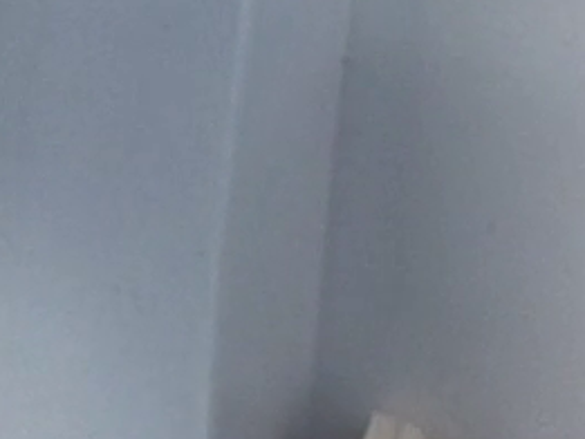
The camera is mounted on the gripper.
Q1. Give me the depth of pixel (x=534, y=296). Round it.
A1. roughly 9 centimetres

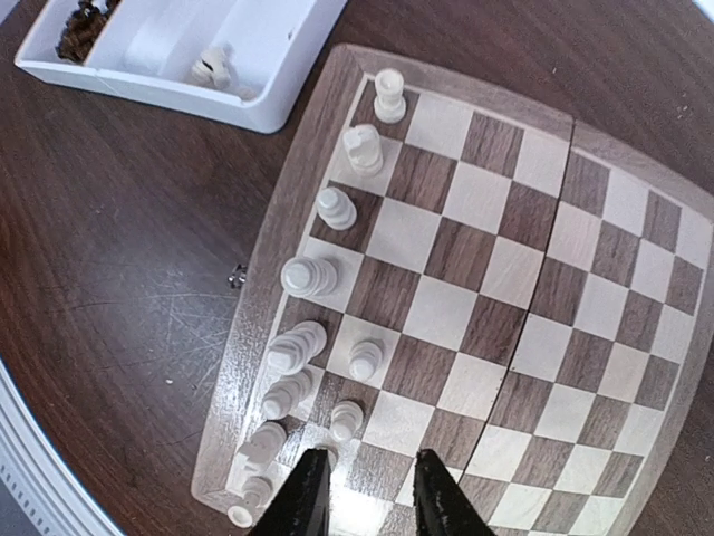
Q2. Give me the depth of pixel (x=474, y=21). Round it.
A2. roughly 21 centimetres

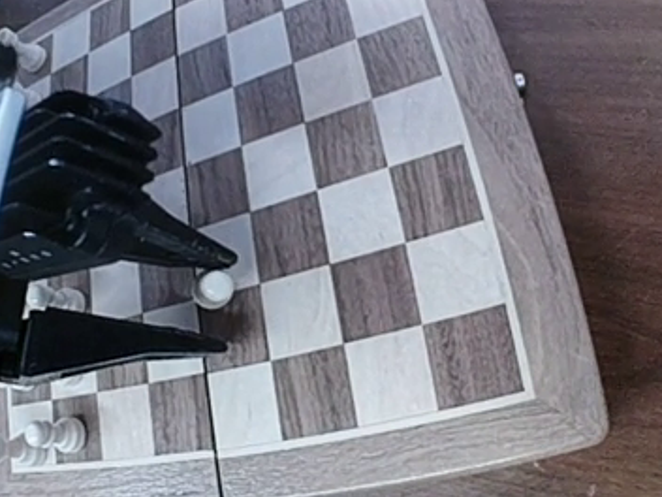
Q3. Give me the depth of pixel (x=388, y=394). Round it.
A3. roughly 22 centimetres

